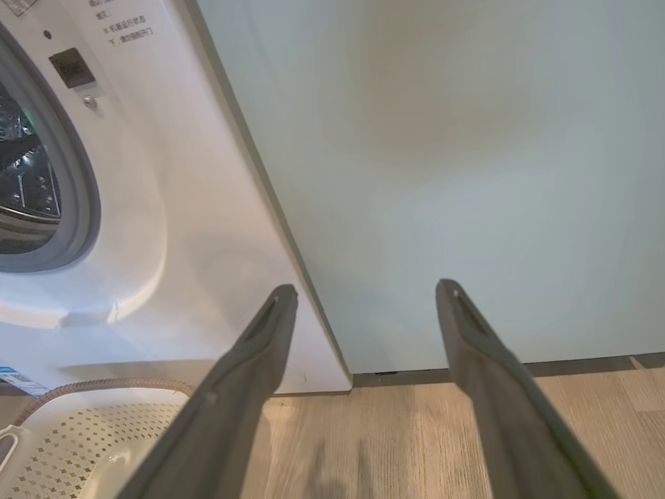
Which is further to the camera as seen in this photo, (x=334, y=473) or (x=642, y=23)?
(x=334, y=473)

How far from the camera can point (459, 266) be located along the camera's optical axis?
29.8 centimetres

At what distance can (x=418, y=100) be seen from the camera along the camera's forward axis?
0.675 ft

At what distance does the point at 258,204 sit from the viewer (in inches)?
10.90

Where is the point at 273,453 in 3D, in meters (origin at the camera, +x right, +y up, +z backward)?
(-0.084, -0.295, -0.491)

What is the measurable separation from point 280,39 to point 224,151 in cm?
8.7

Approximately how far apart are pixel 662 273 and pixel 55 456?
77.8 centimetres

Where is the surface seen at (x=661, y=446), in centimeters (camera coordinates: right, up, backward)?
(40.8, -24.6, -35.9)

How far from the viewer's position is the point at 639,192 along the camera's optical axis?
8.89 inches

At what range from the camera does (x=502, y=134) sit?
0.698 feet

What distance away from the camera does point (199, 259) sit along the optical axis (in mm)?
328

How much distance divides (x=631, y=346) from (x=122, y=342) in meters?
0.633

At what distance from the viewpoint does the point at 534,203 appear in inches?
9.62

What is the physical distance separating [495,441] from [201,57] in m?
0.237

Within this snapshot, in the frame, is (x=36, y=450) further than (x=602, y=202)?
Yes

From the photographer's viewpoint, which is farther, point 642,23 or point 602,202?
point 602,202

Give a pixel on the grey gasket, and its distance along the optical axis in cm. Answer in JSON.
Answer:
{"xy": [74, 172], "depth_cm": 29.9}

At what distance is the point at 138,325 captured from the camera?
0.421m
